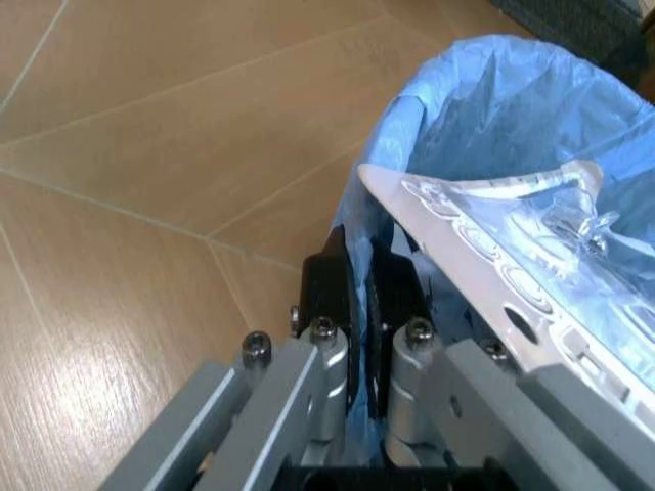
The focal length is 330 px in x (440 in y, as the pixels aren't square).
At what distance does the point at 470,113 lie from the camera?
0.148m

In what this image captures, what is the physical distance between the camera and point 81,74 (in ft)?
1.123

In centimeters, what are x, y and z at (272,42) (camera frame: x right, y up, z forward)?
(-6.9, 21.2, 45.3)

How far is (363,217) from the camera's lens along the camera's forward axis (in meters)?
0.114

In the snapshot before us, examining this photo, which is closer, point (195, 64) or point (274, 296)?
point (274, 296)

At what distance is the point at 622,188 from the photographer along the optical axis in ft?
0.562

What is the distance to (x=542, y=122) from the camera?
0.161 meters

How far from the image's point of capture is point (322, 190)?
40.7 centimetres

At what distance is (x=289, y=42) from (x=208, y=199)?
0.224 m

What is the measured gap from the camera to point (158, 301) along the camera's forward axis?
30.5 cm

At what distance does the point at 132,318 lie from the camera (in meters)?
0.293

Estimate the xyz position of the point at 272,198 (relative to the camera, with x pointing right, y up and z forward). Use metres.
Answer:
(-0.058, 0.042, 0.379)

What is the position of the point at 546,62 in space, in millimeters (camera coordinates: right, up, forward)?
(99, 62, 145)

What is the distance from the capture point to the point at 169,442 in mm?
62

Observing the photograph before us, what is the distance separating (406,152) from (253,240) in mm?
263

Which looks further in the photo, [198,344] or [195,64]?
[195,64]

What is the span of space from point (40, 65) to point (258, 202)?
0.777 ft

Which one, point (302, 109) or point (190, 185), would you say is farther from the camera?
point (302, 109)

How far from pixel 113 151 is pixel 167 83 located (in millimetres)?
88

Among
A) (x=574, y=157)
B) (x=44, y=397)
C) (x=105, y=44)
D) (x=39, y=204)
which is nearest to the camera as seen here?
(x=574, y=157)

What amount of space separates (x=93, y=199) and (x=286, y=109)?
0.227 metres

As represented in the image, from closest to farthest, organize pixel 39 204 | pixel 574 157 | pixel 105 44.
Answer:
pixel 574 157 < pixel 39 204 < pixel 105 44

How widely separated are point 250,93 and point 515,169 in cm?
32.8
